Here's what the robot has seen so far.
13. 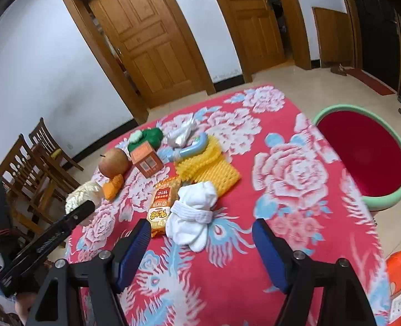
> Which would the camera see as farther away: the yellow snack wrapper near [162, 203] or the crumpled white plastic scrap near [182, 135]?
The crumpled white plastic scrap.
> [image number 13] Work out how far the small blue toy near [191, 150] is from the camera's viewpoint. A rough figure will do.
0.26 m.
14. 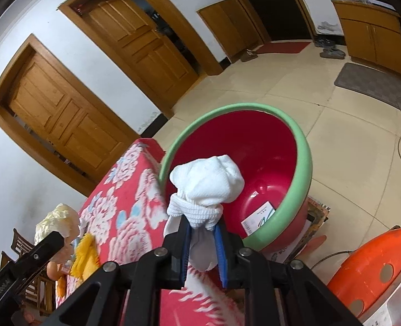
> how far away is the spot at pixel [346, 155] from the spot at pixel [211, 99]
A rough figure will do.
1.34 m.
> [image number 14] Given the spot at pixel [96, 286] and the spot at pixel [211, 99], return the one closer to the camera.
The spot at pixel [96, 286].
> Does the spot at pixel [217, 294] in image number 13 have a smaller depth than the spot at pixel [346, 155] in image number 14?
Yes.
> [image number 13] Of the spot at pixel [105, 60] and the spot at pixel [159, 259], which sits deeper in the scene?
The spot at pixel [105, 60].
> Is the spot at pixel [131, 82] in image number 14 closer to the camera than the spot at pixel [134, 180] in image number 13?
No.
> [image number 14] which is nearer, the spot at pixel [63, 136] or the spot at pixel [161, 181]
The spot at pixel [161, 181].
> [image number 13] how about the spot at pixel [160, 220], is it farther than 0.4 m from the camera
No.
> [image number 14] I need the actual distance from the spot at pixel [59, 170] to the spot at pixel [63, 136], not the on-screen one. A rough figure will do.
0.45 m.
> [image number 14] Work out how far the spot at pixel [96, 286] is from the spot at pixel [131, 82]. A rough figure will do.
1.87 m.
